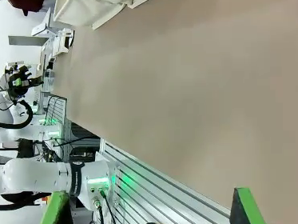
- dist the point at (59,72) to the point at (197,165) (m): 2.427
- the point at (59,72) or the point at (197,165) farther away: point at (59,72)
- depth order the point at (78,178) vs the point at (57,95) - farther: point at (57,95)
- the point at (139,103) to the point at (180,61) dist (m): 0.151
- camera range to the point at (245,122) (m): 0.320
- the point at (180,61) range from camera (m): 0.450
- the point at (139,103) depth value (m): 0.569
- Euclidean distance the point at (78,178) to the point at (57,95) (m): 1.685
